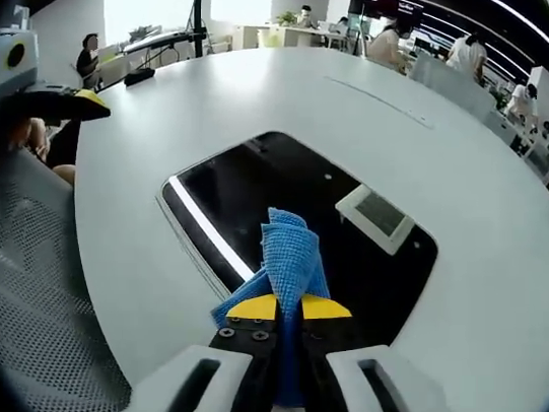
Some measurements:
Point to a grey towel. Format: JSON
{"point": null}
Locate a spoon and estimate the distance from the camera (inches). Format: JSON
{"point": null, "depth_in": null}
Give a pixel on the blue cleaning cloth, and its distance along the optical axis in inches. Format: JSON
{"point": [290, 253], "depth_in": 4.3}
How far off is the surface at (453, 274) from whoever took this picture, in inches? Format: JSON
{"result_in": 5.5}
